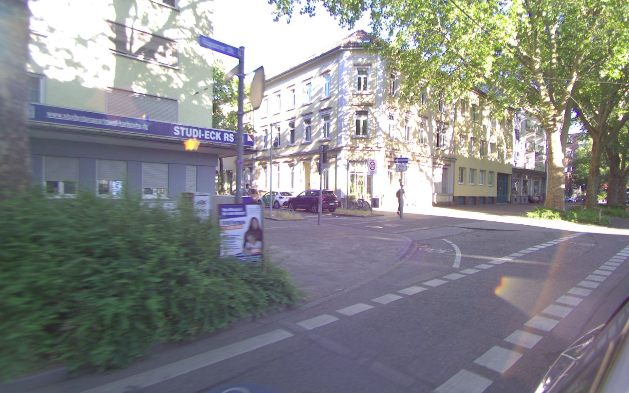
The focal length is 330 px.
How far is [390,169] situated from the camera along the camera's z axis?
27264mm

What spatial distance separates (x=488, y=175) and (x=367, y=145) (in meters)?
21.3

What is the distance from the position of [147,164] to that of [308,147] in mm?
16489

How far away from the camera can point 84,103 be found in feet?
44.4

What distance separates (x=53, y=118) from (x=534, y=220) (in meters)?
23.1

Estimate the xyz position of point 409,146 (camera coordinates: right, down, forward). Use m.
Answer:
(8.66, -3.90, 28.50)

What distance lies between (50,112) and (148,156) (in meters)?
3.95

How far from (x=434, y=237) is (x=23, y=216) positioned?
11333mm

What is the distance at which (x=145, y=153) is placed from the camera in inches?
583

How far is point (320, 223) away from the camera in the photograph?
47.2ft

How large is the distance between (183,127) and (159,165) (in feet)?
7.47

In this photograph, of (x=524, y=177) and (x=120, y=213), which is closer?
(x=120, y=213)

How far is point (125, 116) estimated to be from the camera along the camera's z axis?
1312 cm

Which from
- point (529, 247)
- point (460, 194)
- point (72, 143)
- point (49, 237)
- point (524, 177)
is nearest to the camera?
point (49, 237)

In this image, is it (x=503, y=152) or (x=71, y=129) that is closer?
(x=71, y=129)

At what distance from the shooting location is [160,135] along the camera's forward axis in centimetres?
1395

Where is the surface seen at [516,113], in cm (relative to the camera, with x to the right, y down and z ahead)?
(2815, -1050, 4450)

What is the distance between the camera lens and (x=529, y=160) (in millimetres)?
49954

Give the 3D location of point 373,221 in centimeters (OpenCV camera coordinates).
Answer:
(320, 138, 1631)

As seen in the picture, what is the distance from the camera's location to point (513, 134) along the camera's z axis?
43.8 m

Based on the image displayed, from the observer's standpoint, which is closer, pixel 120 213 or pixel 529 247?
pixel 120 213

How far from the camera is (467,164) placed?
116 ft

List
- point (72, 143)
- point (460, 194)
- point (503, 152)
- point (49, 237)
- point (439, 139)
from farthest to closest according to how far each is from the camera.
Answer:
point (503, 152) > point (460, 194) > point (439, 139) > point (72, 143) > point (49, 237)
